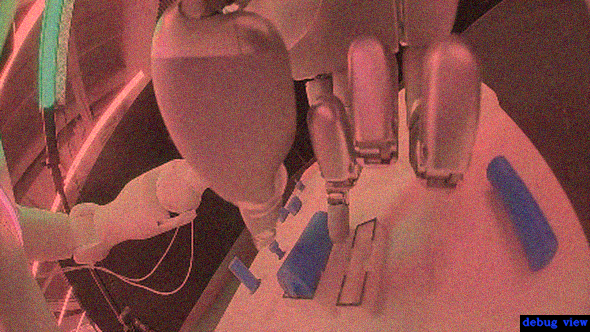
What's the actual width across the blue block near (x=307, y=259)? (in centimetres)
2.5 centimetres
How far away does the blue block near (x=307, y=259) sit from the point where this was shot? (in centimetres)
12.5 centimetres
